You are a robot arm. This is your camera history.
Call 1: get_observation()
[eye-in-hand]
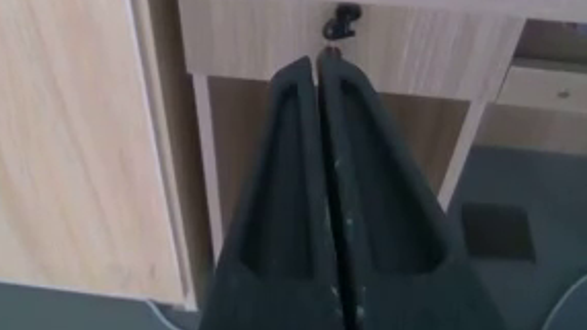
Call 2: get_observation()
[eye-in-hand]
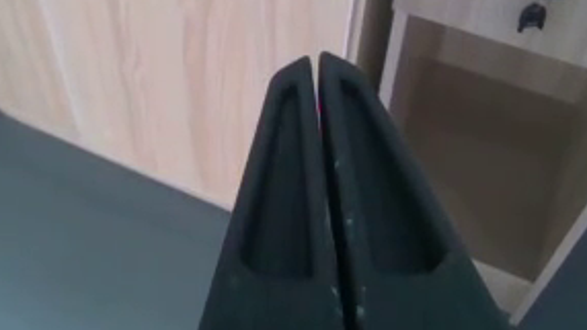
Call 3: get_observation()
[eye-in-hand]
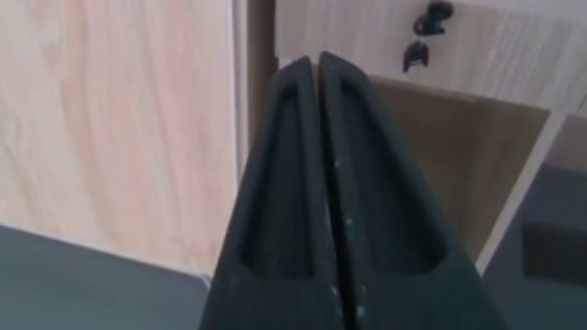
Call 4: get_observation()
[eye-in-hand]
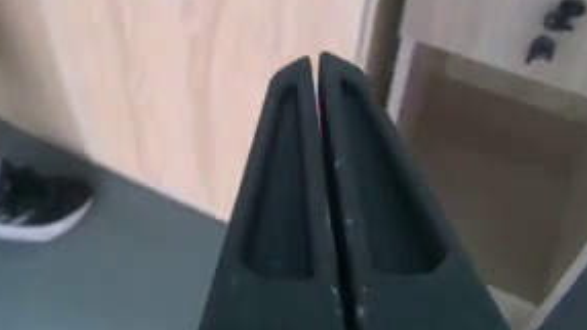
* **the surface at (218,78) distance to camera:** 80 centimetres
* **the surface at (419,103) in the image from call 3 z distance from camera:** 109 centimetres
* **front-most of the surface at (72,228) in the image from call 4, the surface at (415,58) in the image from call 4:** the surface at (415,58) in the image from call 4
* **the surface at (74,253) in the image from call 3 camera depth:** 104 centimetres
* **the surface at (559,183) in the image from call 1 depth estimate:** 117 centimetres
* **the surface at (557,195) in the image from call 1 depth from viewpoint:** 115 centimetres
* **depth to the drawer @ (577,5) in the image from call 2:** 60 centimetres
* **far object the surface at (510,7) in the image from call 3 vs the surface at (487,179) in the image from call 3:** the surface at (487,179) in the image from call 3
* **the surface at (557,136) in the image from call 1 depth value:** 117 centimetres
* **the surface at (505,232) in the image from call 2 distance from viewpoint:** 99 centimetres
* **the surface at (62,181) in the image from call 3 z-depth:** 86 centimetres
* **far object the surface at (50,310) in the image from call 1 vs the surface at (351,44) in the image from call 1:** the surface at (50,310) in the image from call 1
